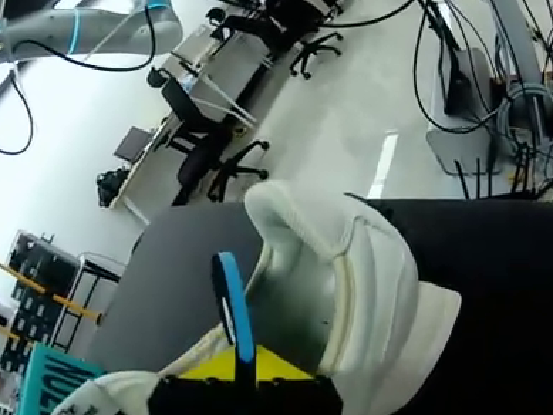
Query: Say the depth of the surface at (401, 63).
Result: roughly 68.6in
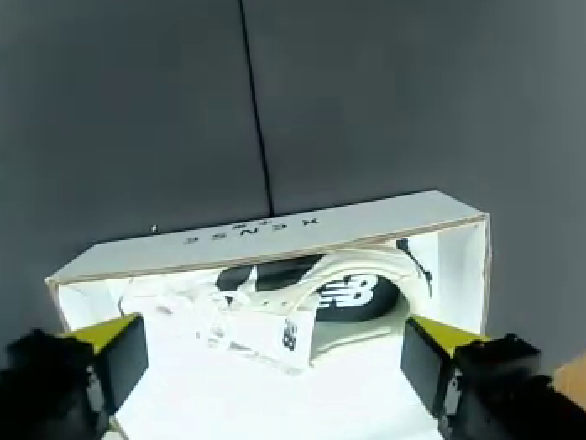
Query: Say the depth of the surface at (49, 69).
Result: roughly 11.8in
